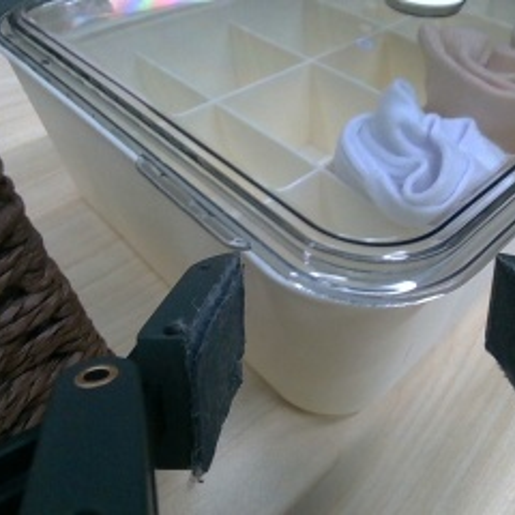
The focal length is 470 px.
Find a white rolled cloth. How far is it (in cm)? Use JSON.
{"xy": [413, 162], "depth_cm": 14.6}
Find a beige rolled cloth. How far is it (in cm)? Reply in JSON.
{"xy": [503, 80], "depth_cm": 17.6}
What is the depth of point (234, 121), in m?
0.196
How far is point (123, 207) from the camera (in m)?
0.182
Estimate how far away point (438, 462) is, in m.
0.149
